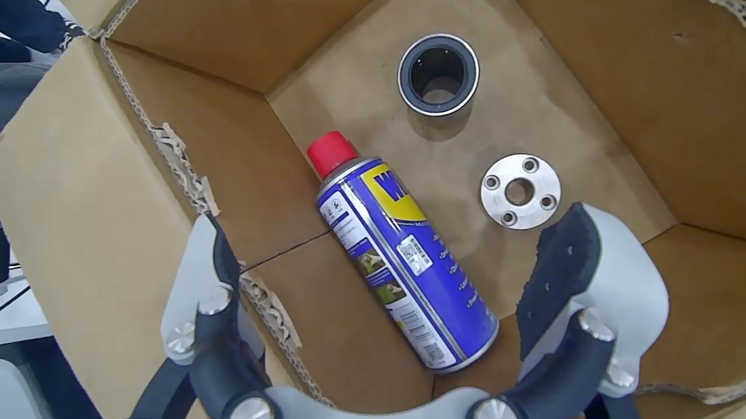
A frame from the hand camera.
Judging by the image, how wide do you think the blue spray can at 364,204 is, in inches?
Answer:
2.4 inches
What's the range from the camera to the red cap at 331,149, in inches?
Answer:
9.9 inches
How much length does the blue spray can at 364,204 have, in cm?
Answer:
19.9 centimeters
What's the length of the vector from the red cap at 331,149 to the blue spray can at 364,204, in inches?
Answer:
2.2 inches
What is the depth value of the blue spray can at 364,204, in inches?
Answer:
9.0 inches
